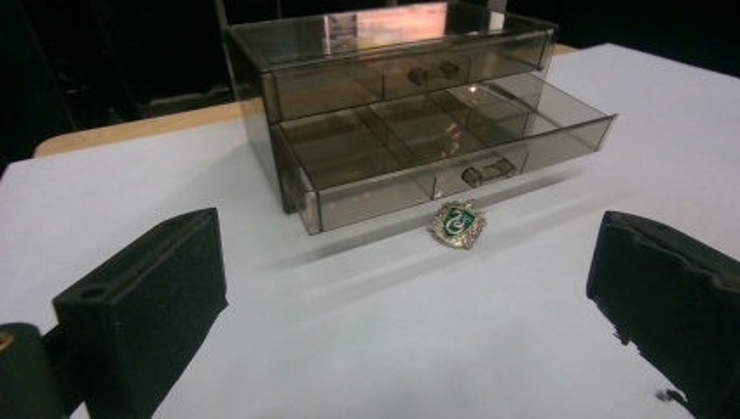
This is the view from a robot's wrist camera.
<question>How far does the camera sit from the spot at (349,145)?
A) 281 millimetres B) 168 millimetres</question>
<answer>A</answer>
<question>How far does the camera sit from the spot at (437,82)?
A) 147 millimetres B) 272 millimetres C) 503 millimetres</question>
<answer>B</answer>
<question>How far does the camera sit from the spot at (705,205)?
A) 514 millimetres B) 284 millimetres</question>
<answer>B</answer>
